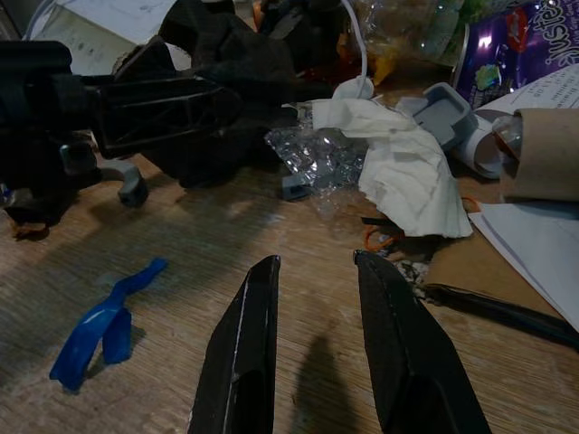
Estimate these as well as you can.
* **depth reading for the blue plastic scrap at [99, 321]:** 13.8 cm
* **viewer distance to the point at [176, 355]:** 13.6 cm
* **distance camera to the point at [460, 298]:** 14.2 cm
